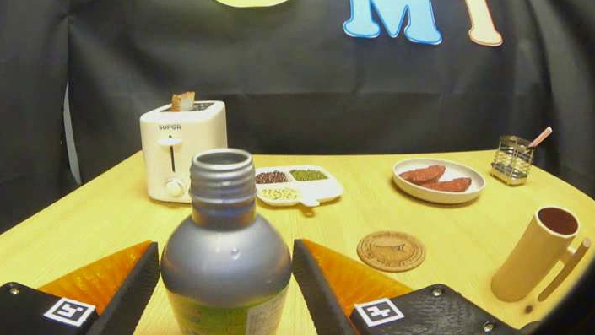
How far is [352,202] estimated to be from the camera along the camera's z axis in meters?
0.428

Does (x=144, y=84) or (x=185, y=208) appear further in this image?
(x=144, y=84)

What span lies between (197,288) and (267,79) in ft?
2.068

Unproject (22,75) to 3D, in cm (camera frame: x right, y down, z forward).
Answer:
(-69.3, -25.7, 40.4)

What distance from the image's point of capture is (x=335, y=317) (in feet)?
0.283

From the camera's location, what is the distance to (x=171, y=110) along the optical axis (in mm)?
391

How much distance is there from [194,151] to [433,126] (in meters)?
0.677

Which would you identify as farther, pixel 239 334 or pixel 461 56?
pixel 461 56

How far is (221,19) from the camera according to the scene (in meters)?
0.578

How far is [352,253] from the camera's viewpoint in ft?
0.998

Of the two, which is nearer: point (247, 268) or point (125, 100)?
point (247, 268)

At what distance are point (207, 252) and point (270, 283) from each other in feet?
0.102

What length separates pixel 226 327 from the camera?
0.352 feet

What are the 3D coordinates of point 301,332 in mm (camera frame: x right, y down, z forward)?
(14, 154, 189)

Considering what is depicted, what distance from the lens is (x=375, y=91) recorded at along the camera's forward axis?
687 mm

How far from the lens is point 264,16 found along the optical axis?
1.927 feet

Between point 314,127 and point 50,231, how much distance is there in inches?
24.66
